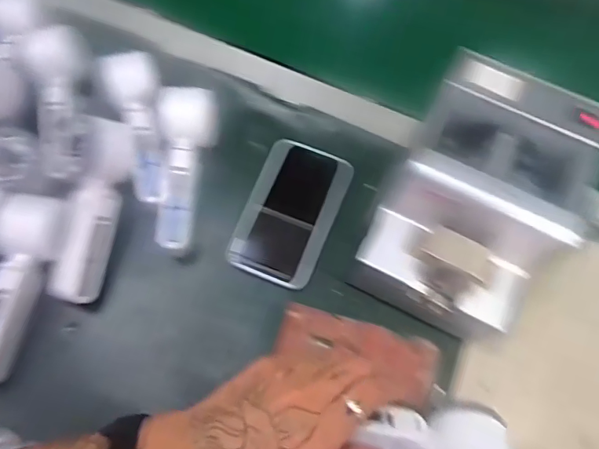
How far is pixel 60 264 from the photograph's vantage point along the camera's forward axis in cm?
41.7

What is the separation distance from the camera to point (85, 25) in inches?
19.51

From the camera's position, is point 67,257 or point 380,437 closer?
point 380,437

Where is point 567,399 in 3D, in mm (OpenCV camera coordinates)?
(235, 154, 434)

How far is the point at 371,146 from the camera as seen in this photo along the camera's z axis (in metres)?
0.486

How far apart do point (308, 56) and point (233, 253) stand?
1119 mm

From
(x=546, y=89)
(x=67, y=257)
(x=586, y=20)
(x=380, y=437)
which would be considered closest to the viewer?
(x=380, y=437)

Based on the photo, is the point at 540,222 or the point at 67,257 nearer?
the point at 540,222

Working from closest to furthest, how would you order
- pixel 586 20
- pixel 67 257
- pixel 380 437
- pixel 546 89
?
pixel 380 437
pixel 546 89
pixel 67 257
pixel 586 20

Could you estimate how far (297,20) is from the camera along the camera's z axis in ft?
4.473

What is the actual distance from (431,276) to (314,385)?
0.435 feet

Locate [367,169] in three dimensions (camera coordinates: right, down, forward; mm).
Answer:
(68, -56, 490)

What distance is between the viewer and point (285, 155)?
1.623 feet

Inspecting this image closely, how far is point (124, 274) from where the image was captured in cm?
45.8

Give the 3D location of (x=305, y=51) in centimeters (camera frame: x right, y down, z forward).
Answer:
(1.8, -51.9, 143.1)

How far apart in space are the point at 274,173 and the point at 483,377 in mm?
274

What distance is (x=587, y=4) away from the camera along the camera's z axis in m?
1.246

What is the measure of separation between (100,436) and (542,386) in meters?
0.374

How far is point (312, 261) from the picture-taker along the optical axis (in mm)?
458

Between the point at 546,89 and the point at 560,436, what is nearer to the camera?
the point at 546,89

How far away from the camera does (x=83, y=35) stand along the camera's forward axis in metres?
0.496

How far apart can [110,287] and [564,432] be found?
0.431m

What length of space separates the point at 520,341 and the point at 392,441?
7.23 inches
